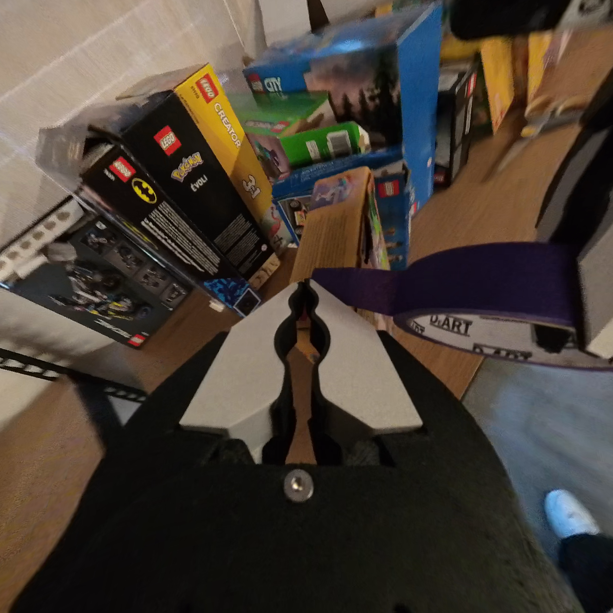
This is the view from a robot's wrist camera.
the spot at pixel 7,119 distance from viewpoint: 0.36 metres
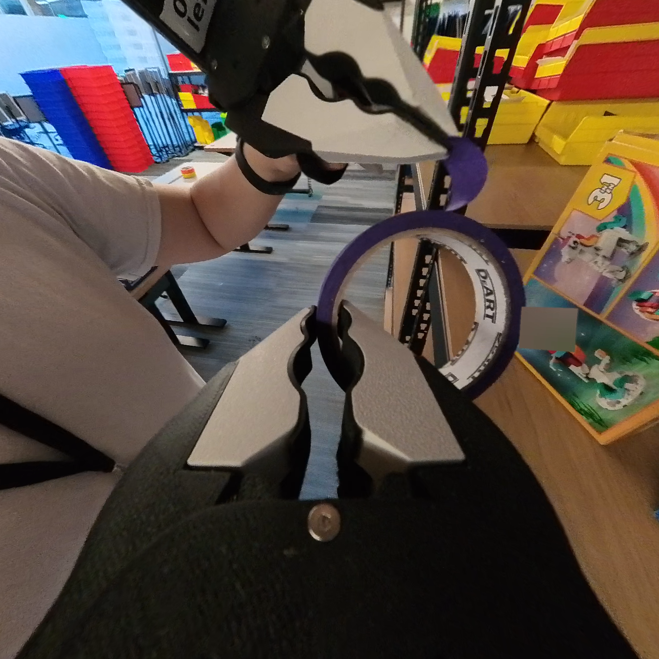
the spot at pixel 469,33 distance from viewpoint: 0.33 metres
